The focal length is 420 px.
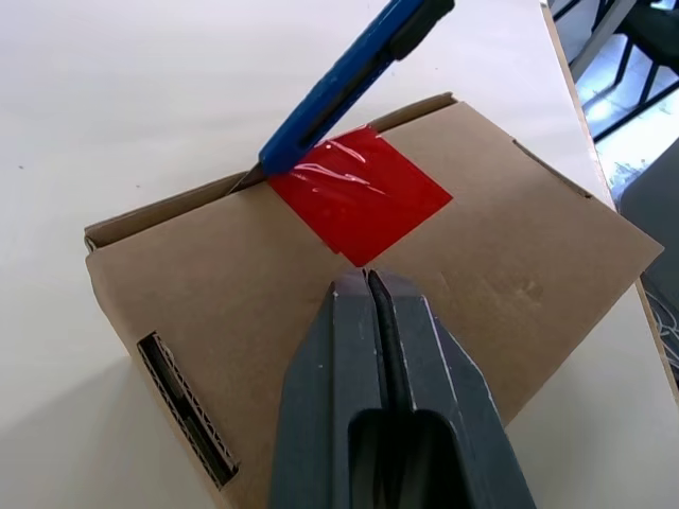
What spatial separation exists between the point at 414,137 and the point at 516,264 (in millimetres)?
61

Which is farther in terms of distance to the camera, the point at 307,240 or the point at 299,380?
the point at 307,240

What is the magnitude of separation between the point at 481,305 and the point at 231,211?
0.074m

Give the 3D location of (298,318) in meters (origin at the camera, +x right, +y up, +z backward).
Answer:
(-0.010, -0.015, -0.101)

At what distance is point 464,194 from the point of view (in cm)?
14.0

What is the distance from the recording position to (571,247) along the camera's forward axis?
134mm

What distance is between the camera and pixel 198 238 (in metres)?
0.109

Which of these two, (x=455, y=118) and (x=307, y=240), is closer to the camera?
(x=307, y=240)

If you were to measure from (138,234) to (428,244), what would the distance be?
0.261 ft

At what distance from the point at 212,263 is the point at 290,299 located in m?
0.022

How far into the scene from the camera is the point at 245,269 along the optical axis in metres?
0.106

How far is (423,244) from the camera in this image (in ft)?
0.405

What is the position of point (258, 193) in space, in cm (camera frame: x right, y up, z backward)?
(-2.4, 1.8, -12.3)

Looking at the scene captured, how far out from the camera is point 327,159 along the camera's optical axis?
0.138 metres

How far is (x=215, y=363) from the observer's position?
3.56 inches

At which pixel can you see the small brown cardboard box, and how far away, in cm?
(510, 266), 12.4 cm

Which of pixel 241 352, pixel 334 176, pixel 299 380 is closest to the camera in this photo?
pixel 299 380

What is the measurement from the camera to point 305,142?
4.87 inches

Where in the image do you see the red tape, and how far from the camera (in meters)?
[360, 196], 0.130 meters
